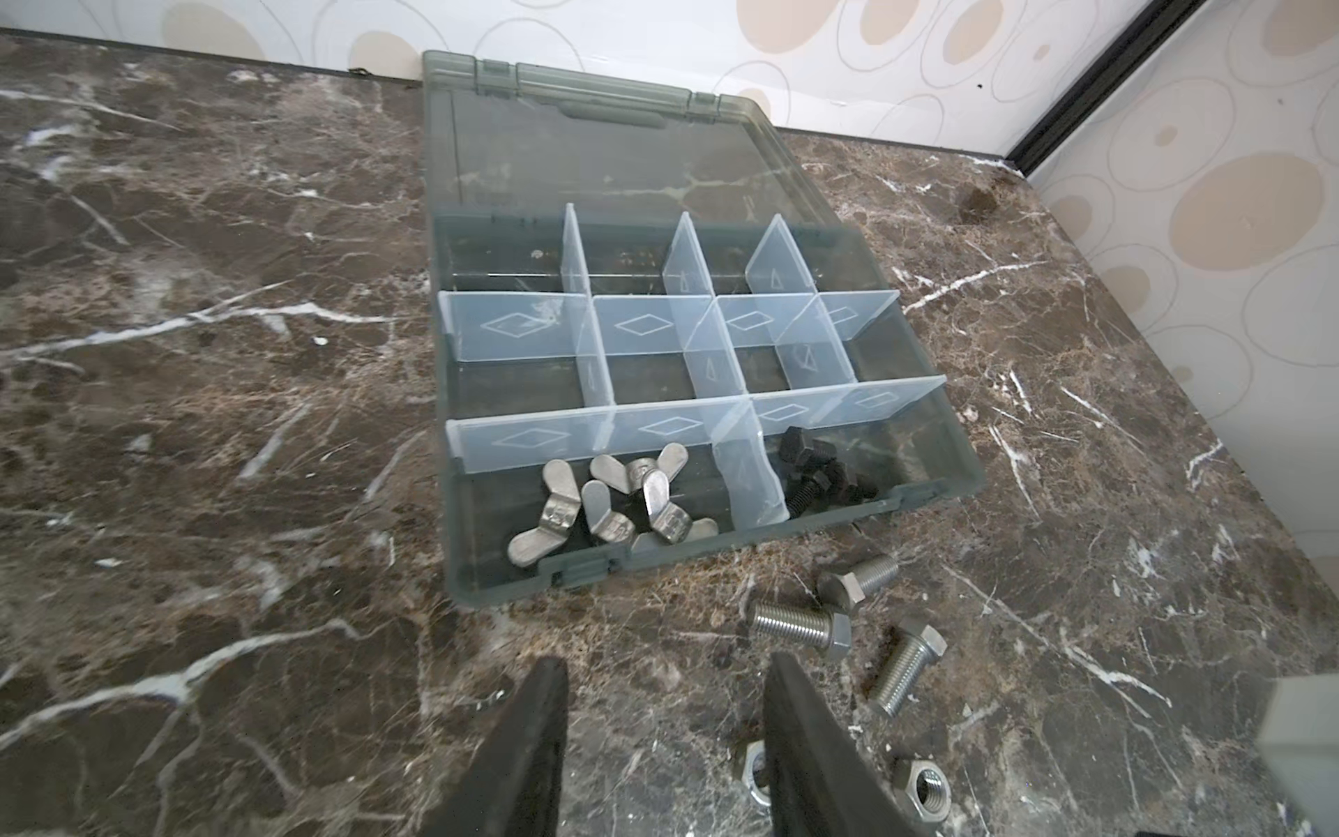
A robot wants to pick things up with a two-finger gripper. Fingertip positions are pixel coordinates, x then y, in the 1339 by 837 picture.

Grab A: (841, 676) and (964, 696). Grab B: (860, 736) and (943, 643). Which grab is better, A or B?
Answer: B

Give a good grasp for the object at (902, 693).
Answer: [[870, 642], [919, 700]]

